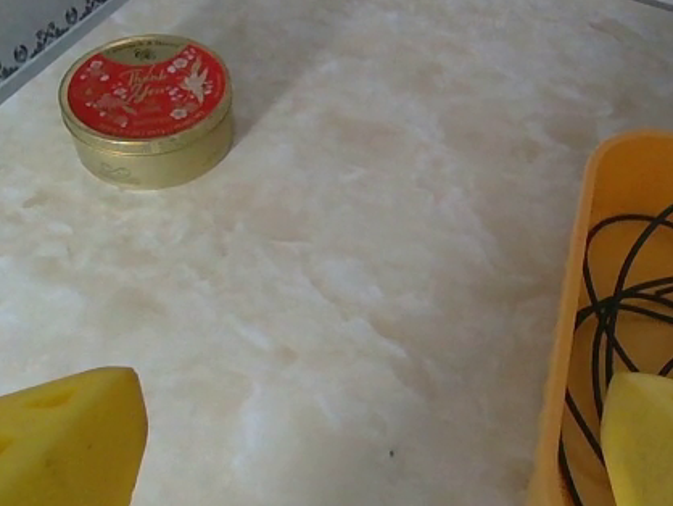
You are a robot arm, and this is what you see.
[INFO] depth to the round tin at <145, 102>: 36 centimeters
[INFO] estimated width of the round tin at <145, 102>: 9 centimeters
